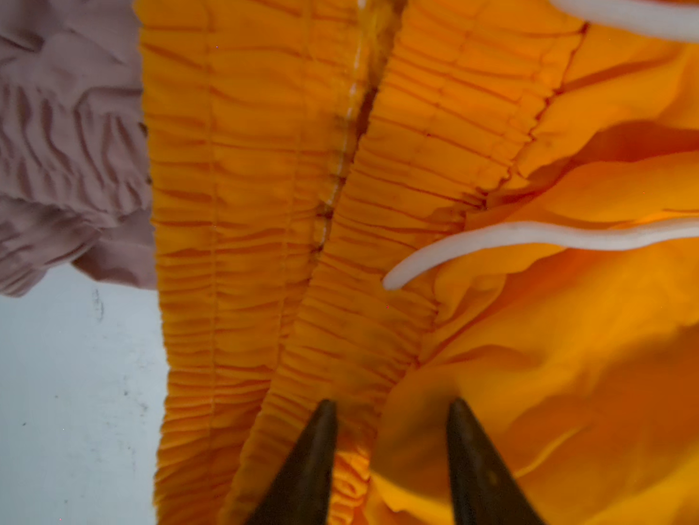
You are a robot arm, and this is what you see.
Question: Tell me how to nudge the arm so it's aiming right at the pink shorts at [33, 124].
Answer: 4 inches to the left; 3 inches up.

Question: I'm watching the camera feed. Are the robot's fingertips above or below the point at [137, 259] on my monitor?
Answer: In the photo, the robot's fingertips are below the point at [137, 259].

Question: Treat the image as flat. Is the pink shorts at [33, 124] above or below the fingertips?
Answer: In the image, the pink shorts at [33, 124] is above the fingertips.

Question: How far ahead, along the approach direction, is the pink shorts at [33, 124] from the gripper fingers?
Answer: 1 inch.

